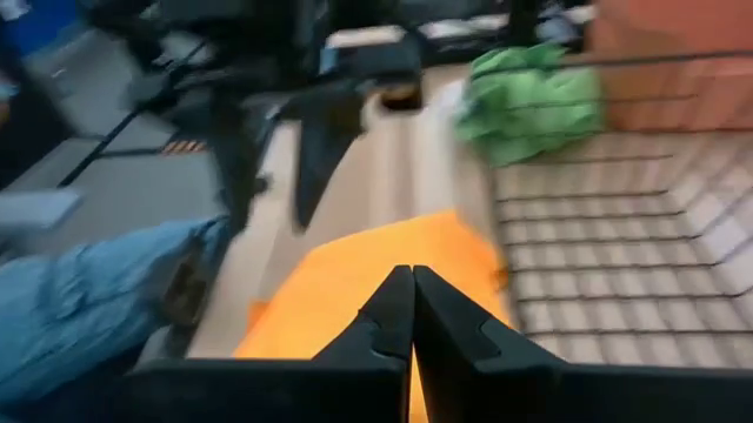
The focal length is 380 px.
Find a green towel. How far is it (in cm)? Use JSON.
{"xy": [530, 112], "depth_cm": 39.5}
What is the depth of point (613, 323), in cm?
27.3
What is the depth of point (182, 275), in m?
0.294
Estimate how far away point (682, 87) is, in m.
0.368
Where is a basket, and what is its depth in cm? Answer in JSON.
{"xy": [624, 212], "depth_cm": 34.5}
